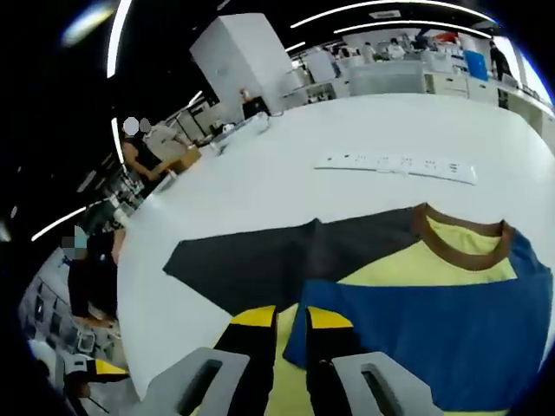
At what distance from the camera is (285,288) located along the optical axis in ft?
0.629

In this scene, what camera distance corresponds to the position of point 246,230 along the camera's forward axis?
0.298 meters

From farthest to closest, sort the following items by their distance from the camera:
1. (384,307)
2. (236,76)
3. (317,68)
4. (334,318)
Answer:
(236,76)
(317,68)
(384,307)
(334,318)

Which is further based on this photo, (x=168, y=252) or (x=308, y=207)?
(x=168, y=252)

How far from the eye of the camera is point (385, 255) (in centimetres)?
16.7

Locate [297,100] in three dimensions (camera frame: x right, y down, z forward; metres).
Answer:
(0.164, -2.010, 2.542)

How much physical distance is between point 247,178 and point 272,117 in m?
0.669

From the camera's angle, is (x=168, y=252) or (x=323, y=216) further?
(x=168, y=252)

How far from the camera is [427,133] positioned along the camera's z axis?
271mm

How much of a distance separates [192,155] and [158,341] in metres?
1.102

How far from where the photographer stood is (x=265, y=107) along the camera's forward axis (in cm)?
235.2

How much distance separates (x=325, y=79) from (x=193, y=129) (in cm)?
420.5

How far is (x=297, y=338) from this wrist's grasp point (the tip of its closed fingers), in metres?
0.054

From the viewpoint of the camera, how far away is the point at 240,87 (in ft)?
7.413

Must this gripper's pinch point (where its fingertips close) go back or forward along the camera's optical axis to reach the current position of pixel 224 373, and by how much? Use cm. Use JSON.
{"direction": "back", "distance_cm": 8.3}

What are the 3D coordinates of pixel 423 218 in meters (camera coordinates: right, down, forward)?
(0.156, -0.004, 0.168)

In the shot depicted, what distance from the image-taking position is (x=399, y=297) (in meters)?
0.132

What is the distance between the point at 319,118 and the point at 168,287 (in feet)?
2.165

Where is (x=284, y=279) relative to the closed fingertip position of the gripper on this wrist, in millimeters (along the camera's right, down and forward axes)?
(-14, 9, 73)

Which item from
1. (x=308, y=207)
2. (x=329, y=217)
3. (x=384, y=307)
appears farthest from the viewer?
(x=308, y=207)

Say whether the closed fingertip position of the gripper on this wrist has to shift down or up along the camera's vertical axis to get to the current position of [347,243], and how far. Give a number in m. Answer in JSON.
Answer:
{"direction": "up", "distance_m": 0.032}

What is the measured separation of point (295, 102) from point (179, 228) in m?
2.900

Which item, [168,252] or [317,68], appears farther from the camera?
[317,68]

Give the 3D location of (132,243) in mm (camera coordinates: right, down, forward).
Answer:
(-707, 95, 617)

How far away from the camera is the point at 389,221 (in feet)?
0.628

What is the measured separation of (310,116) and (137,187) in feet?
16.719

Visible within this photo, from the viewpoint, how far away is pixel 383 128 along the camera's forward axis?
34.9 cm
